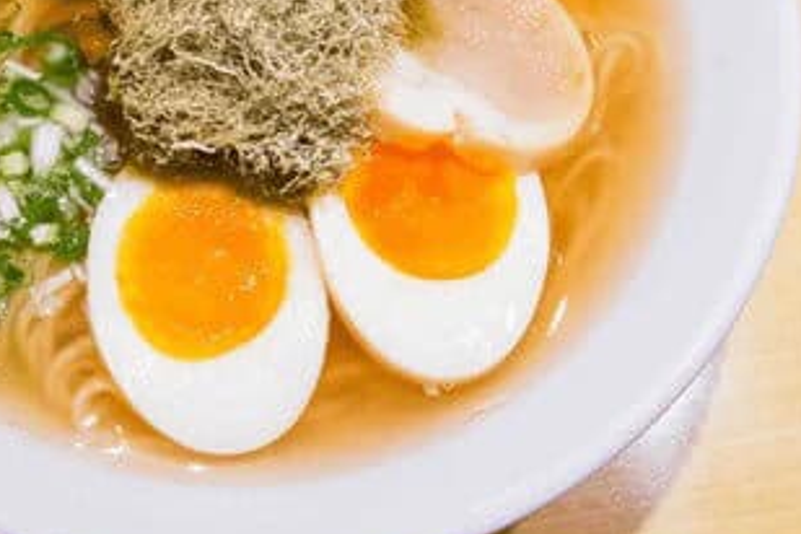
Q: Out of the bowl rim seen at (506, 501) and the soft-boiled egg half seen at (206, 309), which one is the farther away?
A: Of the bowl rim seen at (506, 501) and the soft-boiled egg half seen at (206, 309), the camera is farther from the soft-boiled egg half.
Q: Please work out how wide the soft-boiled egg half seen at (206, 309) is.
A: The real-world width of the soft-boiled egg half seen at (206, 309) is close to 0.046 m.
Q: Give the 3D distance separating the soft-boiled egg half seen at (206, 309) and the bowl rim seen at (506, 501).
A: The soft-boiled egg half seen at (206, 309) and the bowl rim seen at (506, 501) are 0.078 m apart.
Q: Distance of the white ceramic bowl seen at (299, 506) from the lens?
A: The white ceramic bowl seen at (299, 506) lies at roughly 0.312 m from the camera.
